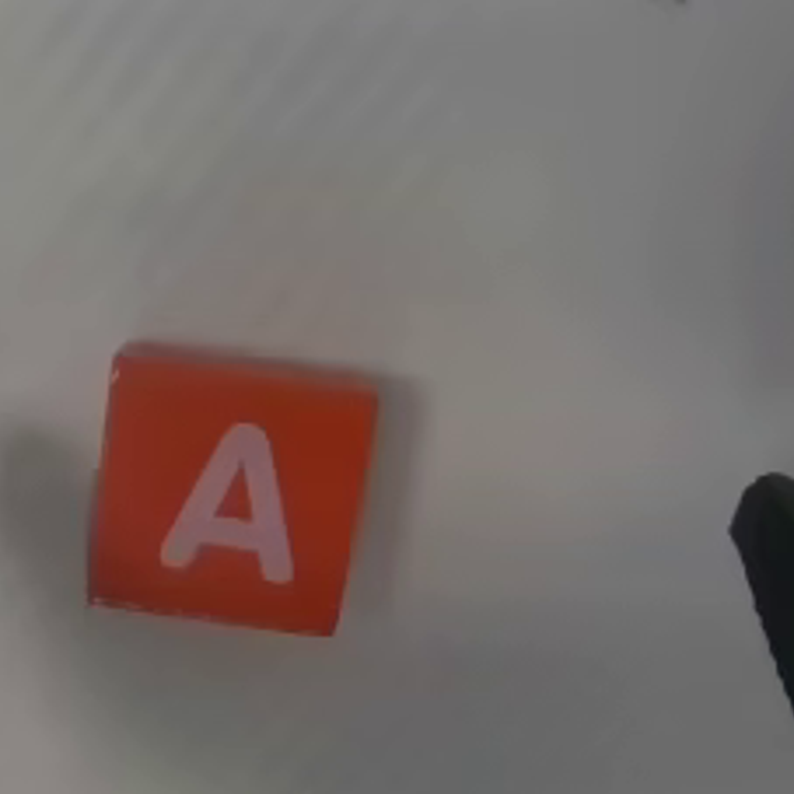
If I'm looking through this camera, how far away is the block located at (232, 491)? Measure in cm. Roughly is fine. 13 centimeters
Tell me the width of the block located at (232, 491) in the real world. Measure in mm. 29 millimeters
